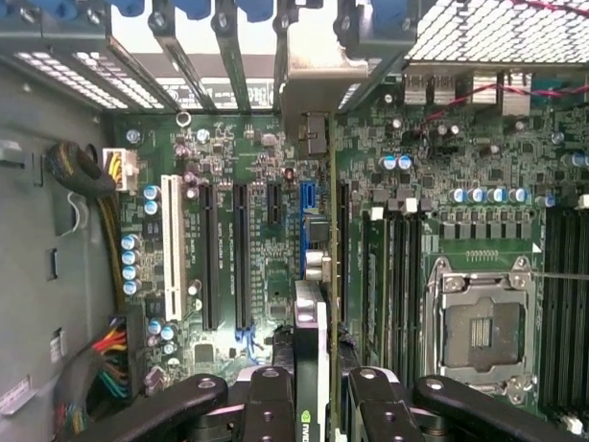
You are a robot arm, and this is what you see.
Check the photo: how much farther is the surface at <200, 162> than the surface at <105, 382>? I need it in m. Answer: 0.035 metres
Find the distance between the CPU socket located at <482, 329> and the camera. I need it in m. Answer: 0.248 metres
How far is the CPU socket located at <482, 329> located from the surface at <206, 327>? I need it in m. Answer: 0.180 metres
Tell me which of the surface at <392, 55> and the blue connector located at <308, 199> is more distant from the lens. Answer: the blue connector located at <308, 199>
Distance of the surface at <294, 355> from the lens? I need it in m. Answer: 0.129 metres
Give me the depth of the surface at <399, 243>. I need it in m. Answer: 0.239 metres
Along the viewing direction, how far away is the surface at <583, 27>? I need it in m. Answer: 0.163 metres
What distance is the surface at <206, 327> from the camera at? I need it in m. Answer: 0.234 metres
